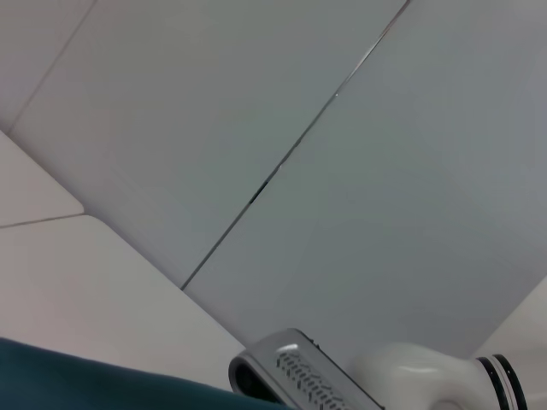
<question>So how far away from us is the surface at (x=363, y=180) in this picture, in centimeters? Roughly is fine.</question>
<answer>74 cm.</answer>
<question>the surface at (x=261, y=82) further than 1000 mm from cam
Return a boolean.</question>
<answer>False</answer>
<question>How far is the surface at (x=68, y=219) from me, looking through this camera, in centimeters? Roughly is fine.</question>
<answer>75 cm.</answer>
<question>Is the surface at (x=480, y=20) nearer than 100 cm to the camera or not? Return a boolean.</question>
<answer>True</answer>
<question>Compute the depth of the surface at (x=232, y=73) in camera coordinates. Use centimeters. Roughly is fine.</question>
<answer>76 cm.</answer>
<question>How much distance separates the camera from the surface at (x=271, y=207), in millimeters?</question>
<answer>772 mm.</answer>
